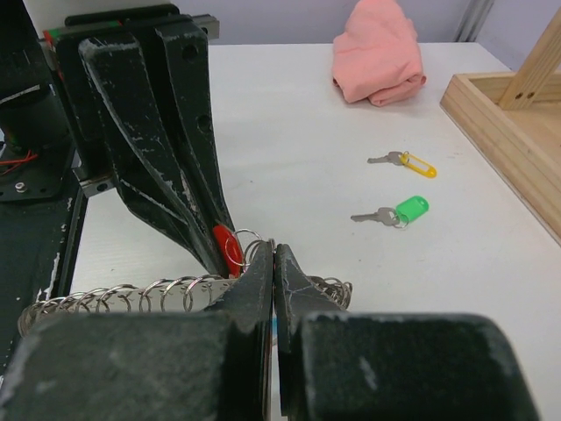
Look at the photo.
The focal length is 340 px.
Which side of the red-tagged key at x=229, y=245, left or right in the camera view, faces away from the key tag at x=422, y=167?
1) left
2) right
1)
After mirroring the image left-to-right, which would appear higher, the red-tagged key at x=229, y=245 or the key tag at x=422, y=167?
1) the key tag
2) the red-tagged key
1)
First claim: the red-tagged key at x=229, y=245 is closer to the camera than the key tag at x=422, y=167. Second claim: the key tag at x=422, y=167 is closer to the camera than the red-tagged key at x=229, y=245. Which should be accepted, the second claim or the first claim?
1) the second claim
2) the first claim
2)
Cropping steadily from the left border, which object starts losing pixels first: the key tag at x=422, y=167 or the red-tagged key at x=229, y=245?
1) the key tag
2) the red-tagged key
2)
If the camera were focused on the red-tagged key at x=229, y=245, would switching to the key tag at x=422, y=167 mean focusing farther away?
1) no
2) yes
2)
